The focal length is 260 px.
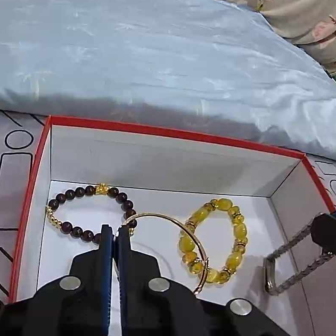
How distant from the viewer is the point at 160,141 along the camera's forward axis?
187 millimetres

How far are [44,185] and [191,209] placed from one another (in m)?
0.122

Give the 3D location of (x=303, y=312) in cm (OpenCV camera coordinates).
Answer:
(13.0, 12.7, 18.9)

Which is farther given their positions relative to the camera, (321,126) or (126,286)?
(321,126)

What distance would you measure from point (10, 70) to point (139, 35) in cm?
23.2

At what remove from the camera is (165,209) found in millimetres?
216

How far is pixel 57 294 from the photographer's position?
0.067 m

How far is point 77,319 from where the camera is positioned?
0.063 m

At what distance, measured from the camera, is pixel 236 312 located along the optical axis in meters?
0.068

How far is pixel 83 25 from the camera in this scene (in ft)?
1.145

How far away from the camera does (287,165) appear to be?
0.239m

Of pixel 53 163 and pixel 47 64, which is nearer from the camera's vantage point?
pixel 53 163

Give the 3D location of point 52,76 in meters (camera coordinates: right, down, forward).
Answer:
(-0.113, -0.093, 0.233)

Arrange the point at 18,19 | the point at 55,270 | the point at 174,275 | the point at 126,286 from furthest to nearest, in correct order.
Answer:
the point at 18,19
the point at 174,275
the point at 55,270
the point at 126,286

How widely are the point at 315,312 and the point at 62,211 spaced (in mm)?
237

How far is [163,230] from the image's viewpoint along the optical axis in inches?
7.93

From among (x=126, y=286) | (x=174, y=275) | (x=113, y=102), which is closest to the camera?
(x=126, y=286)

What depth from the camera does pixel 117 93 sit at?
247 mm

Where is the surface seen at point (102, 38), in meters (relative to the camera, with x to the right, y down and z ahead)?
(-0.086, -0.184, 0.332)

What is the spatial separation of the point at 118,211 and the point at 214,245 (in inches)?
3.25

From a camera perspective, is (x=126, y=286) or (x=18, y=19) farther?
(x=18, y=19)

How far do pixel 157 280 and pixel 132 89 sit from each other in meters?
0.215

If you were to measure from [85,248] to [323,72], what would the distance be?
1.113 m
